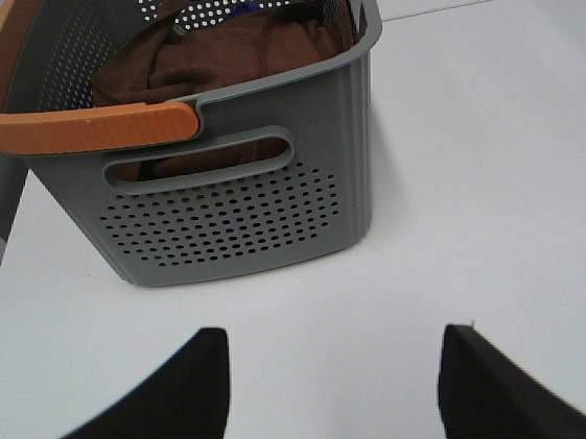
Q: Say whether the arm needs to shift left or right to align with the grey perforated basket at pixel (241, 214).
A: Left, as far as I can tell.
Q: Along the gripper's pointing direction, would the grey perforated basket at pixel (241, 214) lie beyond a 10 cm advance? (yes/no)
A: yes
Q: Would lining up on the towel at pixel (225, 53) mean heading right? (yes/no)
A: no
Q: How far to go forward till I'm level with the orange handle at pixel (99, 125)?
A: 7.5 in forward.
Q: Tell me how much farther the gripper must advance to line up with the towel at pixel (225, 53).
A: I'd say 14.5 in.
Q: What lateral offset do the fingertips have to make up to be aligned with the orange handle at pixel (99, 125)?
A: Approximately 5.0 in left.
